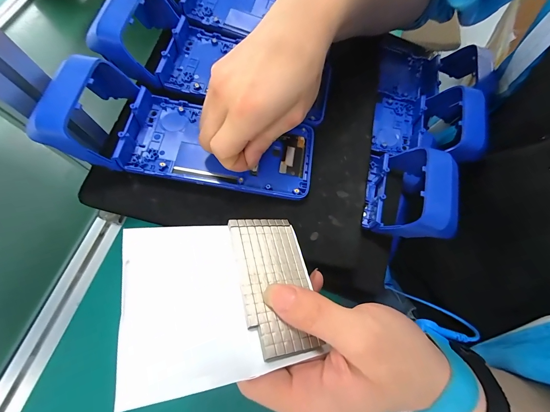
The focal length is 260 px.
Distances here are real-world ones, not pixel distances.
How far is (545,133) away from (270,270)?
0.754ft

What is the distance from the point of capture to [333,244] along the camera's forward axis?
0.748 ft

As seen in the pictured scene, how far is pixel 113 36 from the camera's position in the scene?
224 mm

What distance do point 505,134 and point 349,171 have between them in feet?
0.453

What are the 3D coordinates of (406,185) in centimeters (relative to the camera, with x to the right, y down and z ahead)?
(14.6, -2.3, 29.2)

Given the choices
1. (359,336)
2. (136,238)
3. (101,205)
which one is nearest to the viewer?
(359,336)

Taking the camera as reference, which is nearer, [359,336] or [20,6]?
[359,336]

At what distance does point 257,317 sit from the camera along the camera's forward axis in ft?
0.516

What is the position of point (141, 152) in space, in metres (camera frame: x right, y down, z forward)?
(-0.119, -0.048, 0.236)

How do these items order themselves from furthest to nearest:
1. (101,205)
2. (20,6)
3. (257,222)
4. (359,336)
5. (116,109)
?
(20,6) > (116,109) > (101,205) > (257,222) > (359,336)

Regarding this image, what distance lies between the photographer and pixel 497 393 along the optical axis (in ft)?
0.540

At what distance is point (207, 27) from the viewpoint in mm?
285

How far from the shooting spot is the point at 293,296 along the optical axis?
0.159 metres

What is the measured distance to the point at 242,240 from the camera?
0.606ft

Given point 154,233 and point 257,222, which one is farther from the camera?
point 257,222

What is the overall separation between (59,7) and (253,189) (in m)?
0.691

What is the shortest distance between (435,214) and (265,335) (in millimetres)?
166

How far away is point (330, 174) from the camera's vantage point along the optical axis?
25.5 cm

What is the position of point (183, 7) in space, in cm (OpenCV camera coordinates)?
(-9.6, -20.9, 27.8)

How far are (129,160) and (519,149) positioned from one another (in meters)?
0.323

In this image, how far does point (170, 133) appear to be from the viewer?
0.245m

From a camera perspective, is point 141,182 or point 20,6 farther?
point 20,6

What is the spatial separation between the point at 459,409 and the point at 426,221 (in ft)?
0.408
